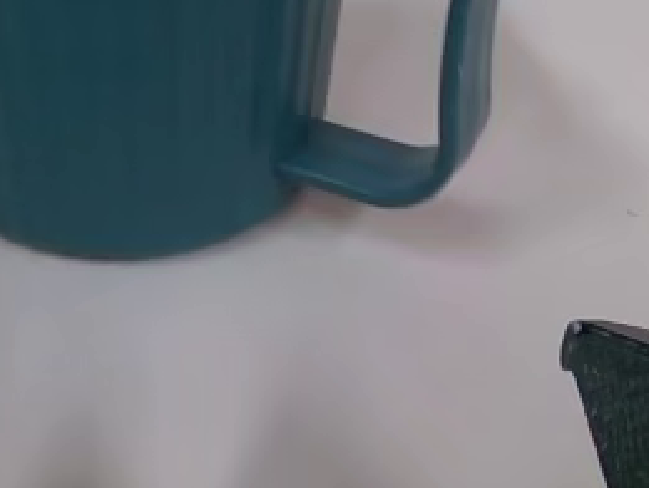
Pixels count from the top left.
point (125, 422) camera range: 13.8 centimeters.
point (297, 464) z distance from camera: 13.6 centimeters.
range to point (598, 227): 18.5 centimeters.
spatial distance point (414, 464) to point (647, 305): 5.3 centimeters.
